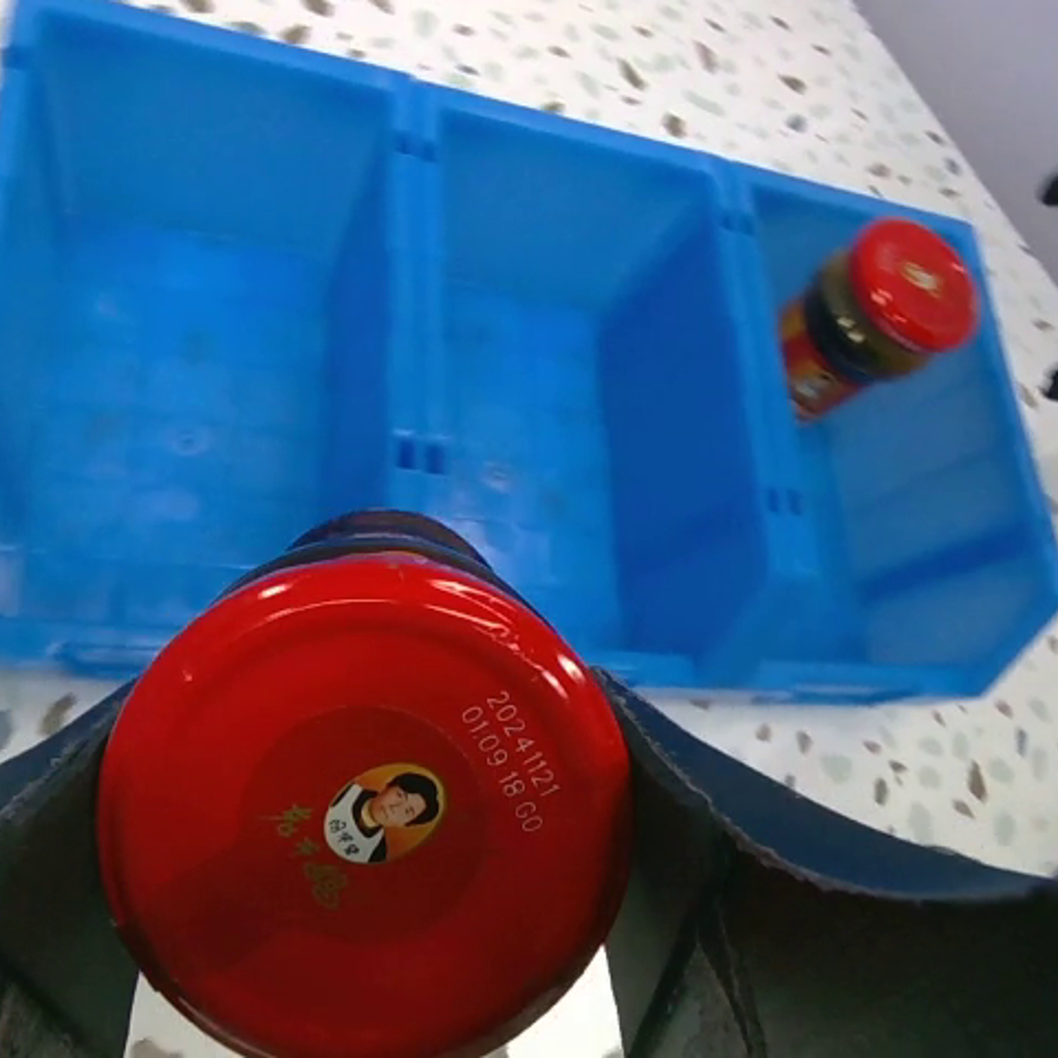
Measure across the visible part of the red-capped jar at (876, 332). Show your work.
Actual span: about 6.0 cm
Endpoints: (835, 256), (900, 376)
Span in the image = sqrt((900 - 835)^2 + (376 - 256)^2) = 136 px
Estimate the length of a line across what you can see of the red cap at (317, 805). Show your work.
Actual span: about 6.3 cm
Endpoints: (98, 805), (629, 805)
Span in the image = 629 - 98 = 531 px
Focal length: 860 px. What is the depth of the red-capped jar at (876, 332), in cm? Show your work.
Distance = focal length * actual span / span in the image = 860 * 6.0 / 136 = 37.9 cm
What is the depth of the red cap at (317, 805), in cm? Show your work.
Distance = focal length * actual span / span in the image = 860 * 6.3 / 531 = 10.2 cm
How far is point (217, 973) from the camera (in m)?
0.10
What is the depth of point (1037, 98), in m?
0.65
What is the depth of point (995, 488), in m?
0.40
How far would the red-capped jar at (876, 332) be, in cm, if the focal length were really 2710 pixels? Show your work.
Distance = focal length * actual span / span in the image = 2710 * 6.0 / 136 = 119.6 cm
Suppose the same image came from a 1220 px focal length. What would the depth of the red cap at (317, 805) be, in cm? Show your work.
Distance = focal length * actual span / span in the image = 1220 * 6.3 / 531 = 14.5 cm
